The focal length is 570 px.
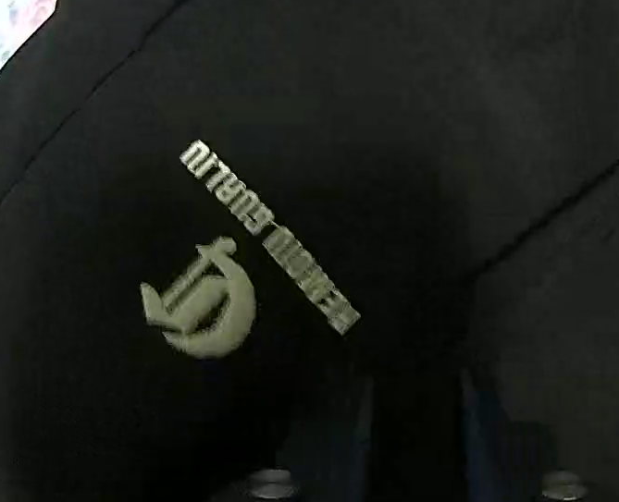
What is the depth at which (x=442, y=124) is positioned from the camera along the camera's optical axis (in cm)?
12.2

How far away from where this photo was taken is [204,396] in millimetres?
115

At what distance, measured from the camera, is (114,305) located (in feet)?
0.375

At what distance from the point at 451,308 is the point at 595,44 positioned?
0.259 feet

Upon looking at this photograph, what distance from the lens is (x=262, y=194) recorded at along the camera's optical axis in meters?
0.119

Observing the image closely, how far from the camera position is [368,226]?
4.74 inches

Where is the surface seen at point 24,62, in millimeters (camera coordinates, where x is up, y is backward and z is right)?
(43, -117, -69)

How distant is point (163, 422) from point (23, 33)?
0.095m

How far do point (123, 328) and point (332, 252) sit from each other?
1.86 inches

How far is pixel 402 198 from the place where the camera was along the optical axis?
12.1cm

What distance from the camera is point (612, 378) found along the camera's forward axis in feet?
0.402

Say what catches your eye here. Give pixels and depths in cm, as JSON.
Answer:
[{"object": "pale logo", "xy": [203, 301], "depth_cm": 11.6}, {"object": "black pants", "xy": [424, 51], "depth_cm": 12.3}]

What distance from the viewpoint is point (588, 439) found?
121mm

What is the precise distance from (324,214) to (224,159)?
0.080 ft

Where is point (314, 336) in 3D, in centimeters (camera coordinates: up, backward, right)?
(-1.8, -11.8, 0.1)
